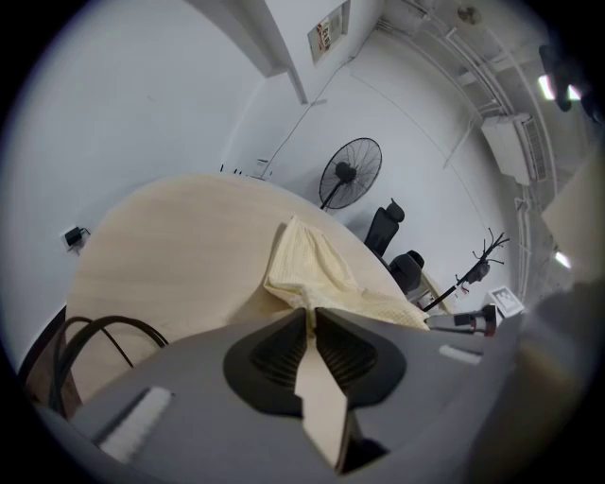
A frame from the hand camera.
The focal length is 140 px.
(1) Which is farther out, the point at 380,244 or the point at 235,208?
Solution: The point at 380,244.
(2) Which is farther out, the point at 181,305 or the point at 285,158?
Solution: The point at 285,158.
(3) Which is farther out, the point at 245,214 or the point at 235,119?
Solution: The point at 235,119.
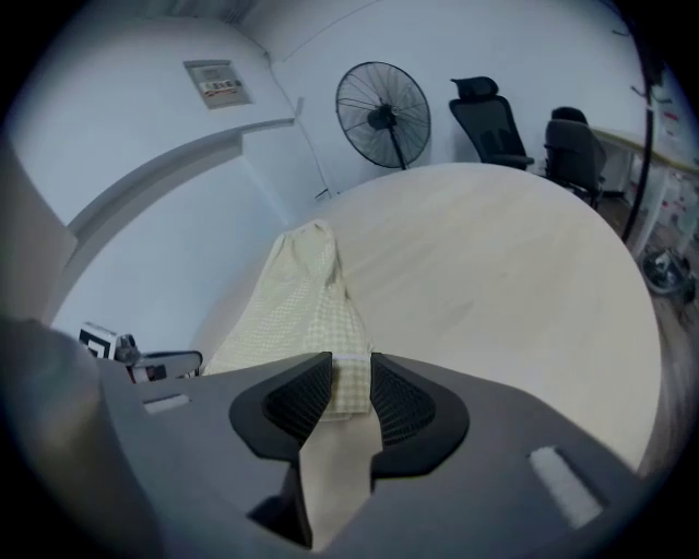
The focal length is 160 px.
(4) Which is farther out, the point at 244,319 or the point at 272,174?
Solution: The point at 272,174.
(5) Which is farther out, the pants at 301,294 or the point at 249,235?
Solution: The point at 249,235.
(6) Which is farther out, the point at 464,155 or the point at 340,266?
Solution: The point at 464,155.
